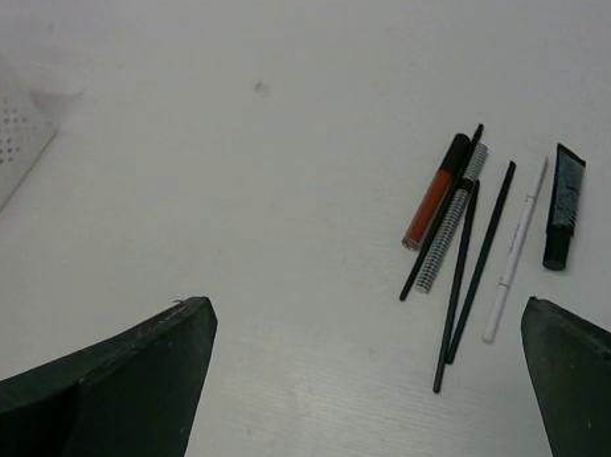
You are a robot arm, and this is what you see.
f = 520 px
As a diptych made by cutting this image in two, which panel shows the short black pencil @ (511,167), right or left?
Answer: right
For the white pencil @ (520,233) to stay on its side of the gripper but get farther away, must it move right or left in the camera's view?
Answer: right
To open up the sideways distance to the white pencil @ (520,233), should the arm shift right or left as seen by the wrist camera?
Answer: left
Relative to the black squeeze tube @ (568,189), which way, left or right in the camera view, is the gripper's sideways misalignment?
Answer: left
